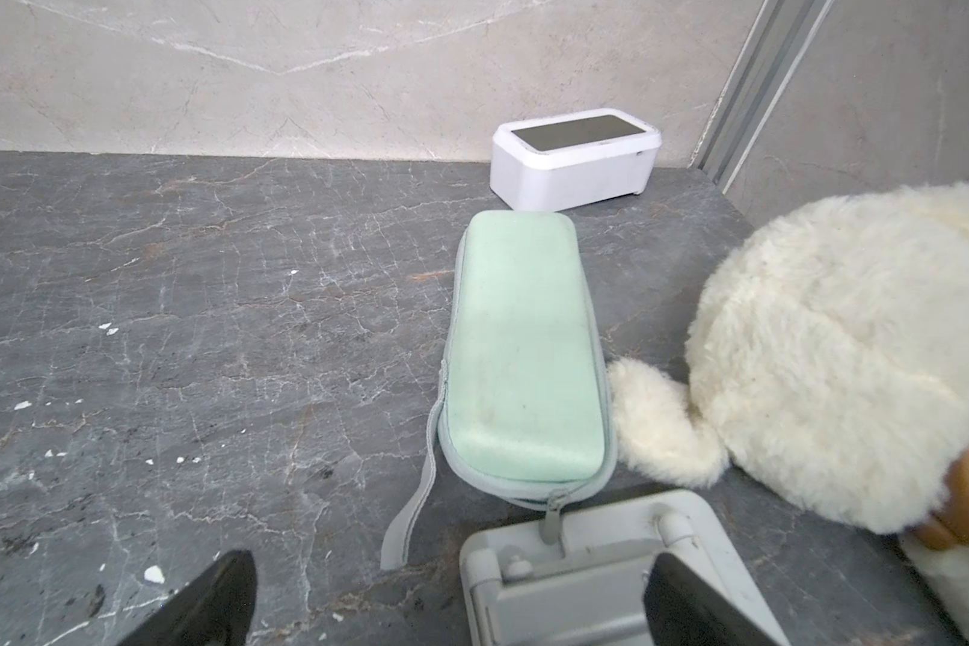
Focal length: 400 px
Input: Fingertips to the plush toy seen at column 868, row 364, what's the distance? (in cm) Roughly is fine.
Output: 15 cm.
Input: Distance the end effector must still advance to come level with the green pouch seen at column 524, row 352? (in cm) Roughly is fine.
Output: 11 cm.
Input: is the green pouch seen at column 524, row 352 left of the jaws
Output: No.
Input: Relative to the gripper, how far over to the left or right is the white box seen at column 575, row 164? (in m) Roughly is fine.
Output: Right: 0.09 m.
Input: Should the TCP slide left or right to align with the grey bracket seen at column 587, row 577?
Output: Right.
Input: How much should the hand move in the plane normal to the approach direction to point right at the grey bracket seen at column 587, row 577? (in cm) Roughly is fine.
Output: Right: 5 cm, down: 5 cm.
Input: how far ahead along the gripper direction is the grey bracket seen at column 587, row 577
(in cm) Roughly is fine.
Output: 3 cm.
